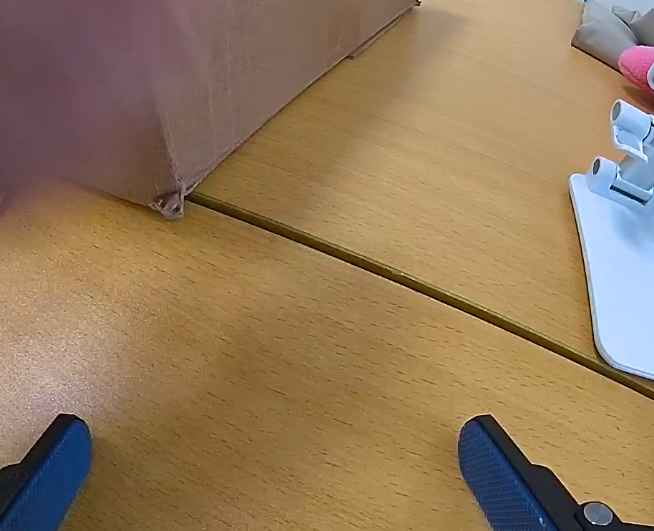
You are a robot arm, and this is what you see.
- nearer the camera, the point at 89,225 or the point at 228,511: point at 228,511
- estimated depth of the point at 301,172 (centimeters): 18
- the point at 88,307 camera depth (centimeters): 13
- viewer distance to the point at 522,194 (centimeters): 19
- camera-nearest of the point at 504,122 and the point at 149,448: point at 149,448
- the point at 301,172 to the point at 228,511 straight line (centimeters): 13
